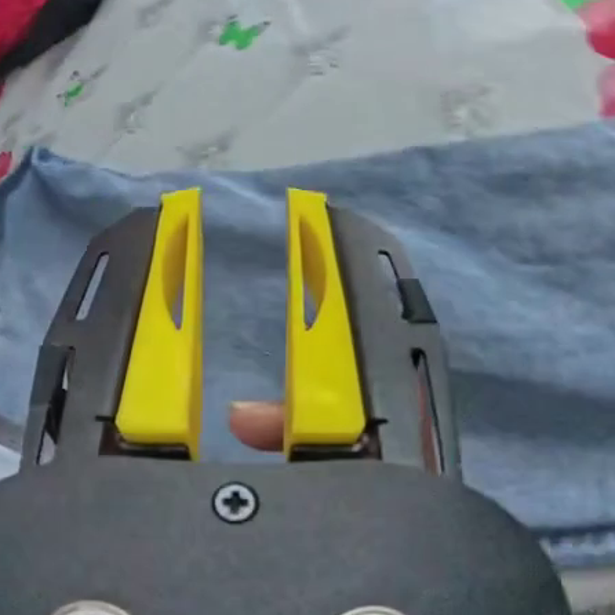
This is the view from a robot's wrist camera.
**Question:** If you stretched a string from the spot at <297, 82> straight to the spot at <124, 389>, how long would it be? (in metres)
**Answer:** roughly 0.239 m

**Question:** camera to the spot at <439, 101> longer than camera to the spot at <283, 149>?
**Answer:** no

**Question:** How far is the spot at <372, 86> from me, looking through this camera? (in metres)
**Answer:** roughly 0.215 m

